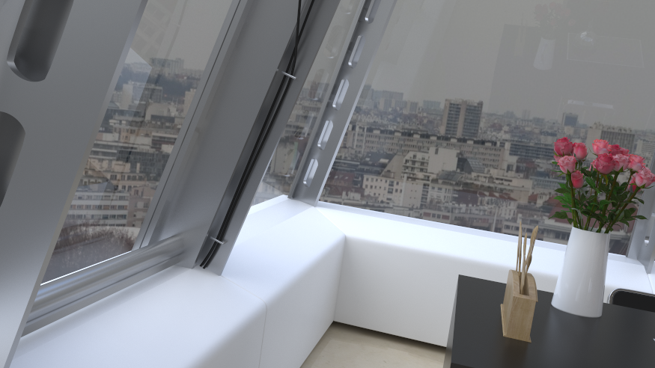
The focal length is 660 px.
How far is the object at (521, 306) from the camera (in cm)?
205.5
